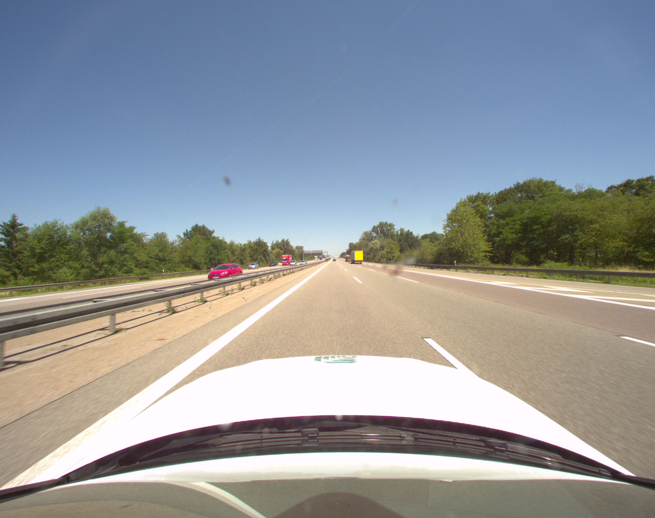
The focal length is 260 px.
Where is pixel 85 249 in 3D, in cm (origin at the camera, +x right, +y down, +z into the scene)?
(-2968, -113, 3250)

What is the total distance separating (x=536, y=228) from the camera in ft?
137

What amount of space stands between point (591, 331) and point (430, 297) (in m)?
5.17

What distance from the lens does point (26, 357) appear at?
4456 millimetres

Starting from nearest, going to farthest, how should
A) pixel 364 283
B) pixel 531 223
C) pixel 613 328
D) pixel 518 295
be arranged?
pixel 613 328, pixel 518 295, pixel 364 283, pixel 531 223

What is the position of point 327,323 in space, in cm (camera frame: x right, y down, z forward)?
(2, 151, 621)

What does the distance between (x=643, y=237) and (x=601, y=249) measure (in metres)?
5.75

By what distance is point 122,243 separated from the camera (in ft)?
121

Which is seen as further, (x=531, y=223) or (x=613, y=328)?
(x=531, y=223)

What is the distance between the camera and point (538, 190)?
70005mm

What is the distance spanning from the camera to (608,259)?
34.3 m

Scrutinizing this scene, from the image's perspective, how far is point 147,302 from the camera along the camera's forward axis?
6.61 metres

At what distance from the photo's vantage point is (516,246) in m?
44.4

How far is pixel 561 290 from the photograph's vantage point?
11635 millimetres

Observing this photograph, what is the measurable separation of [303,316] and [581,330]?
20.2 ft

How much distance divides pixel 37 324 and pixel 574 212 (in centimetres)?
5033

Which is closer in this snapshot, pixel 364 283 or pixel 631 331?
pixel 631 331

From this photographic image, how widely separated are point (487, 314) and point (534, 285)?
996 centimetres

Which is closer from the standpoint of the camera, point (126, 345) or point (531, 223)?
point (126, 345)

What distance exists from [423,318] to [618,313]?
5372 mm

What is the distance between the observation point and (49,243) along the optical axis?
2914 centimetres

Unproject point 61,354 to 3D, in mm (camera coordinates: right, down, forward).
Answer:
(-4476, 1592, 4482)

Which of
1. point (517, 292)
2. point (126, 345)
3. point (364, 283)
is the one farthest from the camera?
point (364, 283)
